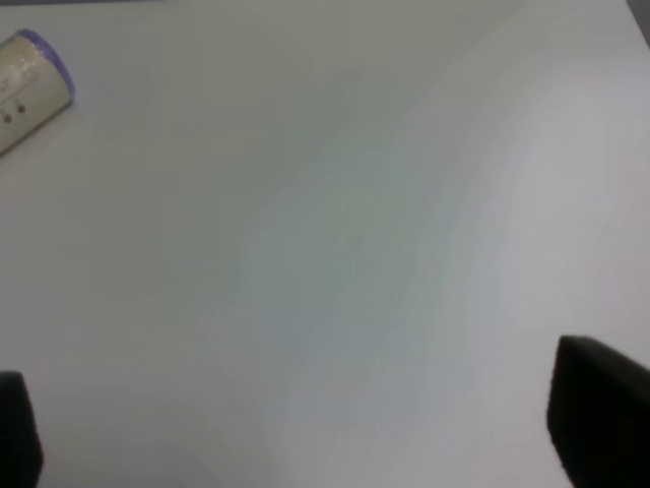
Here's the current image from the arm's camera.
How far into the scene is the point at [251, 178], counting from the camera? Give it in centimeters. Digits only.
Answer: 48.2
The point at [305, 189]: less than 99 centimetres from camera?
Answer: Yep
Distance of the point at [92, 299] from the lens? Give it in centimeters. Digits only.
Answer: 42.2
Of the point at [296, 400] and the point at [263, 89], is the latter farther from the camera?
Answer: Yep
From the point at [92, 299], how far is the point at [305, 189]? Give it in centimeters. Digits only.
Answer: 17.0
